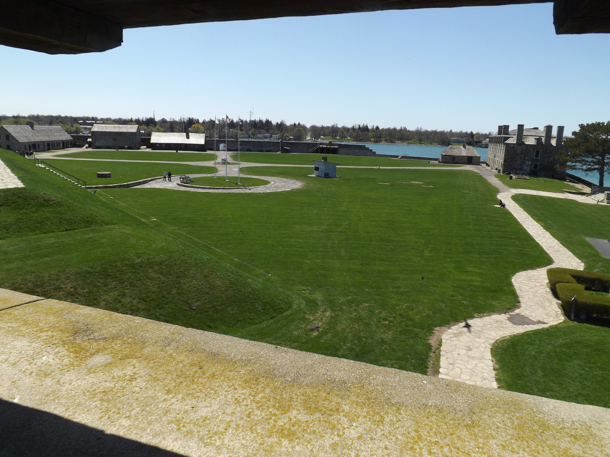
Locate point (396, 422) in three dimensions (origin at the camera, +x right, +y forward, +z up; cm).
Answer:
(77, 353, -163)

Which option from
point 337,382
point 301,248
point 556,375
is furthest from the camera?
point 301,248

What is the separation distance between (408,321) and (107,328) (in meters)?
13.0

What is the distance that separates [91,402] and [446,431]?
10.0 ft

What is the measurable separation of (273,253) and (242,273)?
468 cm

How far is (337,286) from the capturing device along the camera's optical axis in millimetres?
19078

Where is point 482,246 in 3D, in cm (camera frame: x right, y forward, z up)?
(1135, 2677, -114)

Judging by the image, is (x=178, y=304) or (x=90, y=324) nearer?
(x=90, y=324)

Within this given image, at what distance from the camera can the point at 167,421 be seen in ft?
11.4

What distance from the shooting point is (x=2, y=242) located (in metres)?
17.7

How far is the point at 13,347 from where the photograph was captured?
445cm

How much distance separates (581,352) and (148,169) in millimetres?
58913

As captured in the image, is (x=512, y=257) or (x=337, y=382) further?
(x=512, y=257)

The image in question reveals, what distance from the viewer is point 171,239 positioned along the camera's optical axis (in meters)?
21.8

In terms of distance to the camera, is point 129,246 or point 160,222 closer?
point 129,246

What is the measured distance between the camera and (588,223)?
35.8 meters

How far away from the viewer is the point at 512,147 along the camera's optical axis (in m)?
71.2

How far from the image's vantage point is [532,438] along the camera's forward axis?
336 cm

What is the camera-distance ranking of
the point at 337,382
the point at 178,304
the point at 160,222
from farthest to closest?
the point at 160,222 → the point at 178,304 → the point at 337,382

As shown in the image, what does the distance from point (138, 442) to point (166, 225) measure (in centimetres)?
2690

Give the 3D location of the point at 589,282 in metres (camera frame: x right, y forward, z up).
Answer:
(13.76, 20.22, -2.60)

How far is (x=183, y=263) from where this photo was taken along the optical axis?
17.7 metres

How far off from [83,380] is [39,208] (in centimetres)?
2180
